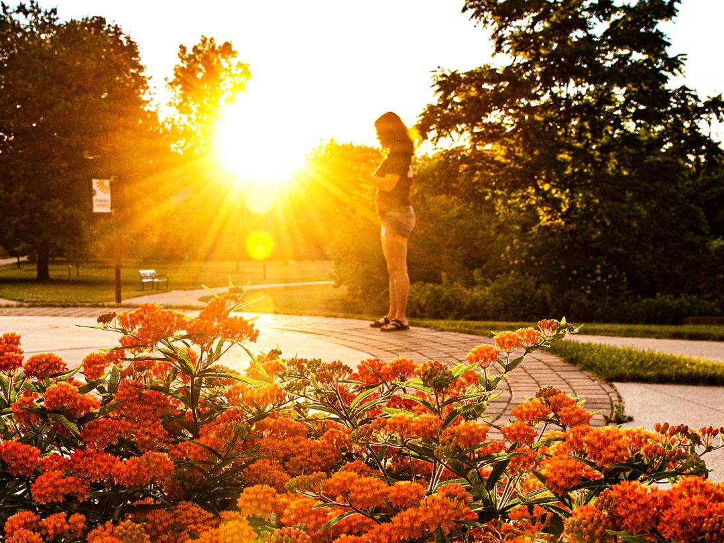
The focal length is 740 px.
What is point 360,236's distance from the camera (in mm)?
20029

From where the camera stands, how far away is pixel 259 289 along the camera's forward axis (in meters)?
24.8

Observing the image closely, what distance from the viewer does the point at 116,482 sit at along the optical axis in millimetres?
1591

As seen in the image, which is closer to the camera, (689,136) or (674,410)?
(674,410)

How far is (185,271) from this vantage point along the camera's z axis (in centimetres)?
3938

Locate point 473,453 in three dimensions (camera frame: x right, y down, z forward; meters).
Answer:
(0.25, 0.41, 1.72)

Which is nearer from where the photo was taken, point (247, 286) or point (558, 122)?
point (247, 286)

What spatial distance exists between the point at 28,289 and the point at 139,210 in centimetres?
694

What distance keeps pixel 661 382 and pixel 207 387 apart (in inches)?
156

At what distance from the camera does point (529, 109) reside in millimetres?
18379

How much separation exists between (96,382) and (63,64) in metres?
27.9

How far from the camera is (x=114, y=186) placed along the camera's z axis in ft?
86.5

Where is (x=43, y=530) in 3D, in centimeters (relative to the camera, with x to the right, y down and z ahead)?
(-61, 50, 134)

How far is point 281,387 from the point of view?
2067 millimetres

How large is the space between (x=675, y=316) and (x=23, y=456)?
17.5 meters

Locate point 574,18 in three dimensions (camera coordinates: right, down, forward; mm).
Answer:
(4944, -6005, 18357)

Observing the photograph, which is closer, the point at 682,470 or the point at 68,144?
the point at 682,470

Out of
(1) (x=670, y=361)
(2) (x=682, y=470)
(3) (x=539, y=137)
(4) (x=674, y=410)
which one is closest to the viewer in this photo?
(2) (x=682, y=470)

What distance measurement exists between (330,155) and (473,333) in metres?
45.0

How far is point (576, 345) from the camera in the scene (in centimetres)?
676

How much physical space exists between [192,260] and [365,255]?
132 ft

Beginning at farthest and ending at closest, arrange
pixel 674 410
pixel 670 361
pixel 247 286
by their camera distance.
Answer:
pixel 670 361, pixel 674 410, pixel 247 286

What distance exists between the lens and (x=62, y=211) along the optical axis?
25615 mm
